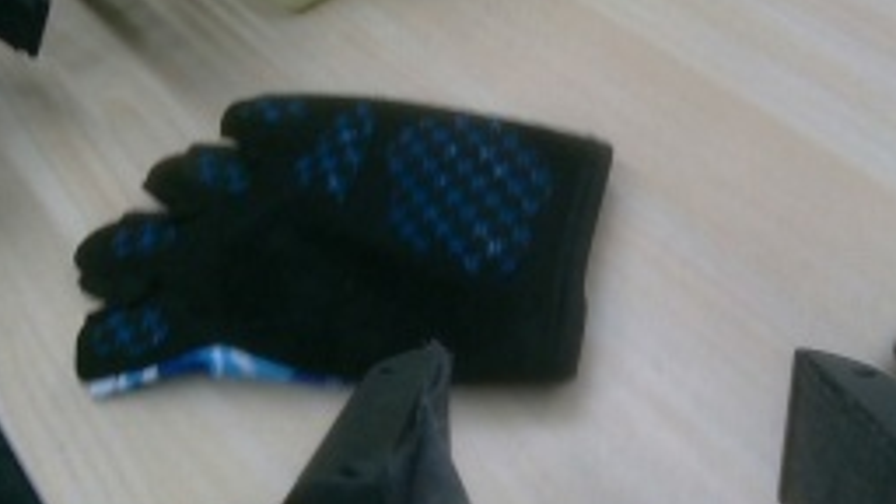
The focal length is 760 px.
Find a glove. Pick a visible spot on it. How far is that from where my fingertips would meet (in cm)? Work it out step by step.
Where the fingertips would meet: at (607, 412), depth ~ 11.2 cm
Glove: at (372, 232), depth ~ 17.5 cm
Ahead = object depth - fingertip depth = 17.5 - 11.2 = 6.3 cm
Right of the fingertips ~ -4.9 cm
Down from the fingertips ~ -3.7 cm
Straight-line distance = sqrt(ahead**2 + right**2 + down**2) = sqrt(6.3**2 + (-4.9)**2 + (-3.7)**2) = 8.8 cm
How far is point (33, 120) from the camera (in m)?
0.221
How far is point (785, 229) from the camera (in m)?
0.180
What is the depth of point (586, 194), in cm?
17.6
